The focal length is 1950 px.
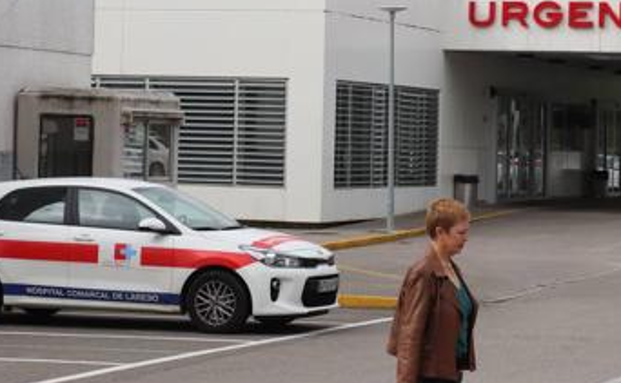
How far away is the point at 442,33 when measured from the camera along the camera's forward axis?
46153 millimetres

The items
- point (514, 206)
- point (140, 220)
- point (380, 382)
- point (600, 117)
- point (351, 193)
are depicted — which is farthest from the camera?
point (600, 117)

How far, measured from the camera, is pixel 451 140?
47.1 m

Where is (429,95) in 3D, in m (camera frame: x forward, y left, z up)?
(45.61, -2.79, 2.26)

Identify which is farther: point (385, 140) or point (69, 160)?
point (385, 140)

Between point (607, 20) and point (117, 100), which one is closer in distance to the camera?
point (117, 100)

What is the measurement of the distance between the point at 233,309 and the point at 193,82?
72.1ft

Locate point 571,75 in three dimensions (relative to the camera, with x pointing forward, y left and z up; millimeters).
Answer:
(57962, -7779, 3471)

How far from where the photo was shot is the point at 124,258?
64.2 feet

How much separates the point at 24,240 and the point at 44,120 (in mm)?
5661

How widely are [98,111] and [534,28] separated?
22.0 metres

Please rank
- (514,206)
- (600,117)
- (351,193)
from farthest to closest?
(600,117) > (514,206) > (351,193)

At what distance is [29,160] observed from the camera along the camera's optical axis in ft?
82.4

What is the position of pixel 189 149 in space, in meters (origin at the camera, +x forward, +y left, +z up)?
(41.09, 2.54, 0.88)

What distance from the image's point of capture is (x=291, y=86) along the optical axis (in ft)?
132

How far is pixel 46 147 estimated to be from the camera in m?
25.4

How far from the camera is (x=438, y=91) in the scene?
1819 inches

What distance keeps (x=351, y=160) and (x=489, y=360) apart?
24.6 metres

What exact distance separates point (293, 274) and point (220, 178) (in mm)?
21684

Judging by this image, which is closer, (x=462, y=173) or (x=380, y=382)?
(x=380, y=382)

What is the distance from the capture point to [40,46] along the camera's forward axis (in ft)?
85.3

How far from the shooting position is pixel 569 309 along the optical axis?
23.2 m

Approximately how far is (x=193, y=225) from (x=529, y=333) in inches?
142
